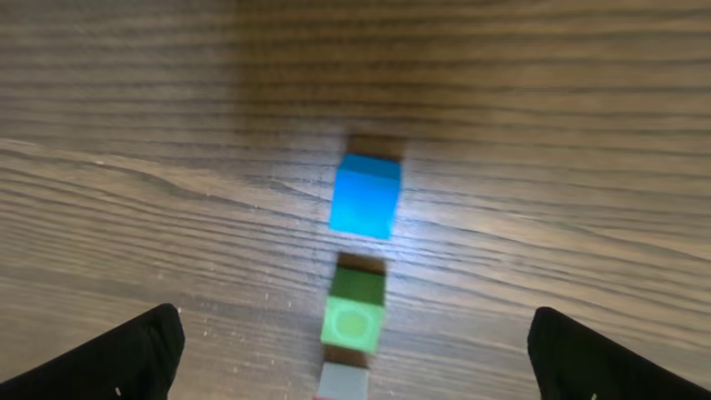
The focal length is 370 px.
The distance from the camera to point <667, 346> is 184 mm.
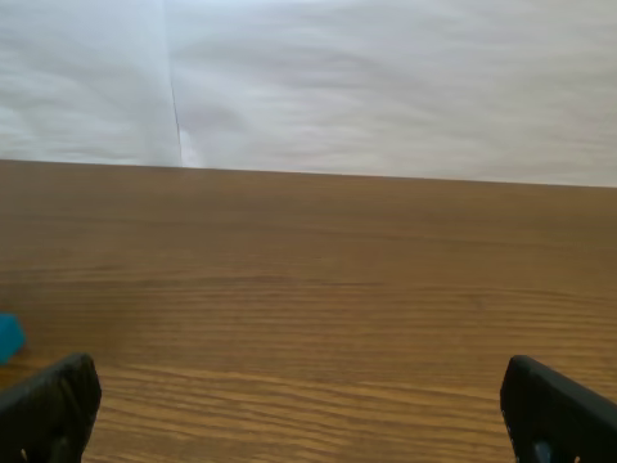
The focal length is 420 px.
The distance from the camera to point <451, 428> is 278 mm.
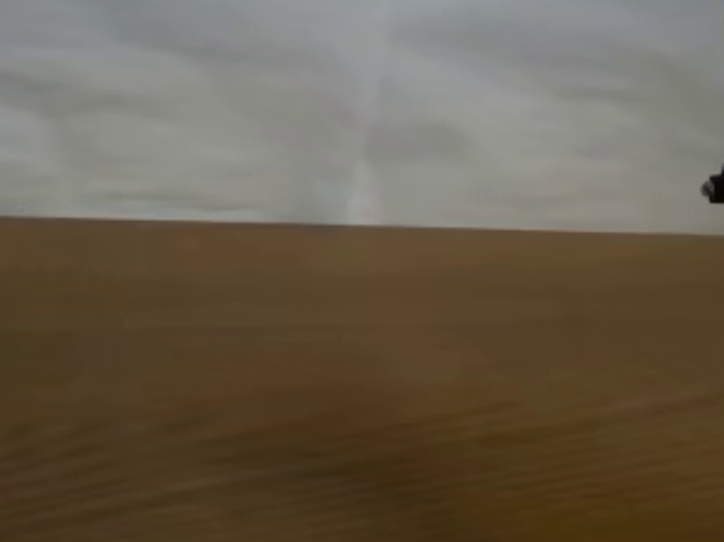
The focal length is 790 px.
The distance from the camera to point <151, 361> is 449 mm.
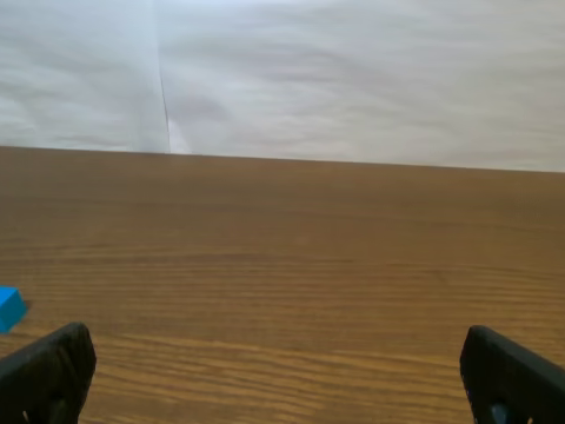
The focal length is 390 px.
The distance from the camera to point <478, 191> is 554 mm.
